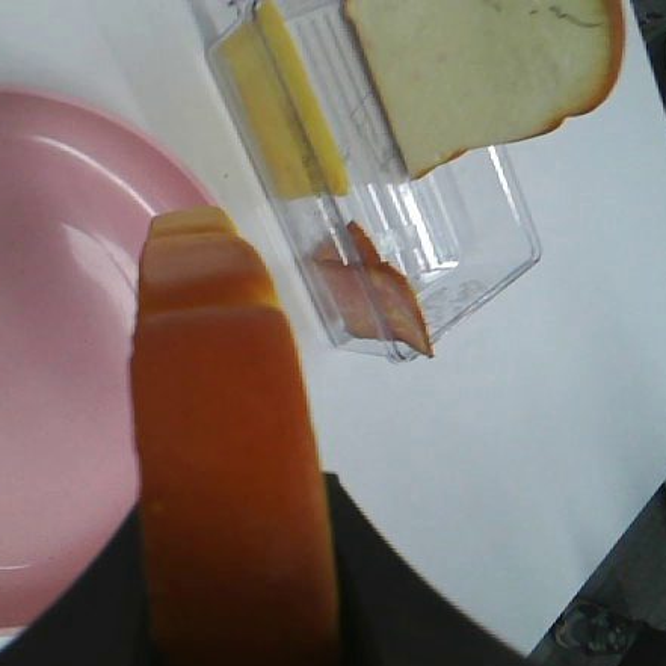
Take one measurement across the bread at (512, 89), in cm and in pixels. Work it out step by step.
True size ≈ 12.2 cm
Edge pixels: (376, 89), (610, 89)
Size in the image = 610 - 376 = 234 px
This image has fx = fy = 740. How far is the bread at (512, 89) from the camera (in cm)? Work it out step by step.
Depth = focal length × true size / size in the image = 740 × 12.2 / 234 = 38.6 cm
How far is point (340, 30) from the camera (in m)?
0.420
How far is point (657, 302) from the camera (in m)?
0.595
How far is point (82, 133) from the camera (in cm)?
31.0
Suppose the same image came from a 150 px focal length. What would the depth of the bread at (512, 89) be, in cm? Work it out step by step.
Depth = focal length × true size / size in the image = 150 × 12.2 / 234 = 7.8 cm
